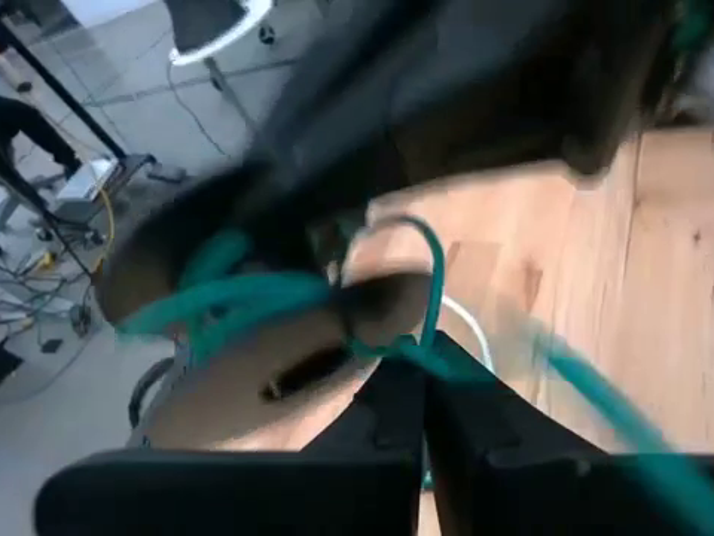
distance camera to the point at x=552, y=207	369 millimeters.
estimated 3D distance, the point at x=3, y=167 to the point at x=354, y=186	2792 millimeters.
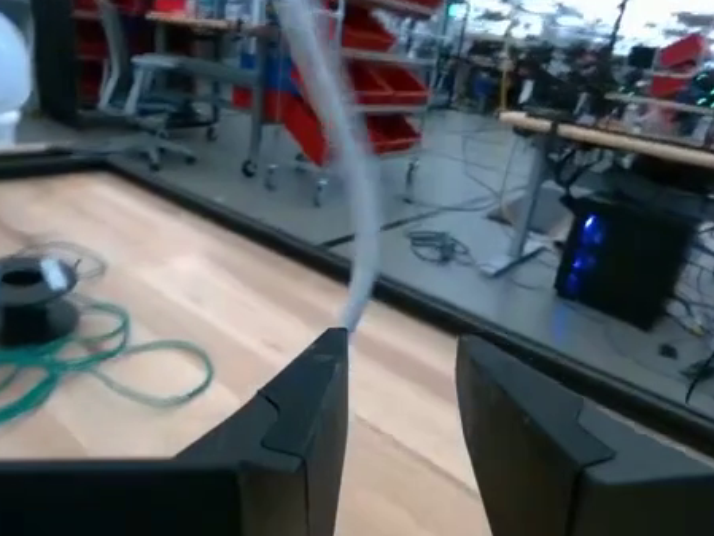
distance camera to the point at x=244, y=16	3356 millimeters.
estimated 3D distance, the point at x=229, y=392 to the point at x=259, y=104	3404 millimeters.
